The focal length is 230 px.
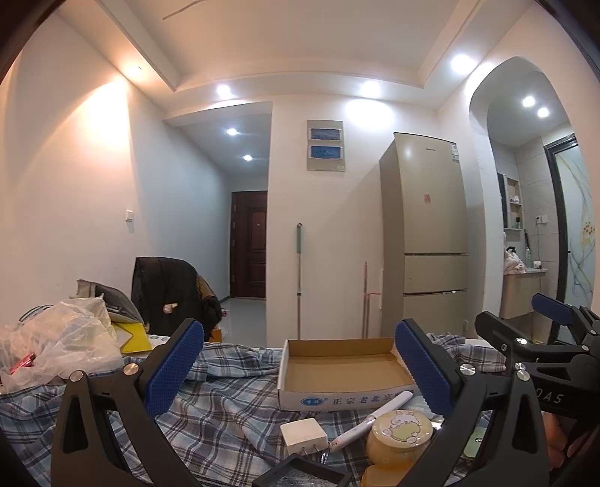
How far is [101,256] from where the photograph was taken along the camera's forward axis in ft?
4.289

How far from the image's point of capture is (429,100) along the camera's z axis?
165.4cm

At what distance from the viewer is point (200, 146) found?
2891 millimetres

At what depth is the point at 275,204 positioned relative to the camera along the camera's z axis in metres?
1.851

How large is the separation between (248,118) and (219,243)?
2398 millimetres

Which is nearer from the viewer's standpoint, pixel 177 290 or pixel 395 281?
pixel 177 290

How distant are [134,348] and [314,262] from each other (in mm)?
1544

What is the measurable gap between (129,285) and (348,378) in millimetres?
2080

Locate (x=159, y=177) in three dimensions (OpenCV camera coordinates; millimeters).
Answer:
(-1517, -817, 2059)

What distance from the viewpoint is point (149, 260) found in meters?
1.327

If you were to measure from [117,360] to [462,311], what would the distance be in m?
1.790

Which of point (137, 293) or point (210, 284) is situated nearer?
point (137, 293)

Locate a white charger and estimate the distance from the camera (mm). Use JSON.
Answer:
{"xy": [303, 433], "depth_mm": 206}

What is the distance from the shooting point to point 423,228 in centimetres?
130.2

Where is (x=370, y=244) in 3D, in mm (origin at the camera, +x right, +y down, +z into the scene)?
(571, -72, 1797)

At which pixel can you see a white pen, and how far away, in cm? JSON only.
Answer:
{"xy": [370, 419], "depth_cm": 21.1}

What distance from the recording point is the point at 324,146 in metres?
1.833

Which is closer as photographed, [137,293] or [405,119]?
[137,293]

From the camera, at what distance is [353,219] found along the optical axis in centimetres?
181.1
